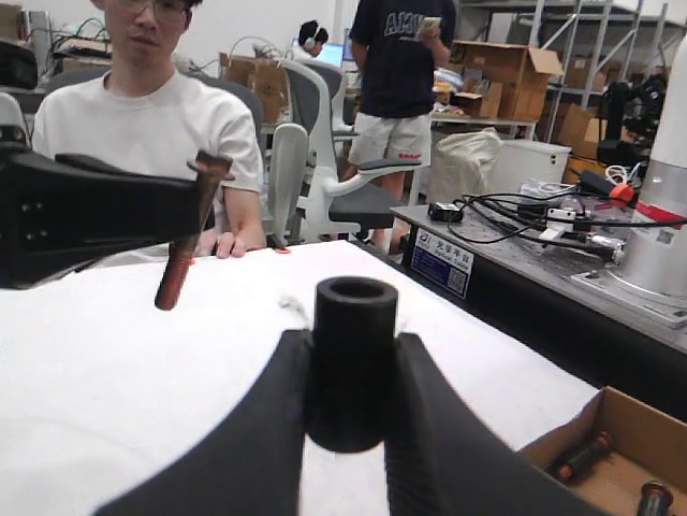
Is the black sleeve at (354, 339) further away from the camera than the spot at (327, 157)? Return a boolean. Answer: False
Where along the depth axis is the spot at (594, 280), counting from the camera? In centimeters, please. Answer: 62 cm.
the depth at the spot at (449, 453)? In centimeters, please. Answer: 7 cm.
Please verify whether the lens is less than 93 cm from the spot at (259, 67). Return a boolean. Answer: False
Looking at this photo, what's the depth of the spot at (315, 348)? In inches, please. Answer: 4 in.
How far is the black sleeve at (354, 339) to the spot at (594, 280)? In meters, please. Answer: 0.59 m.
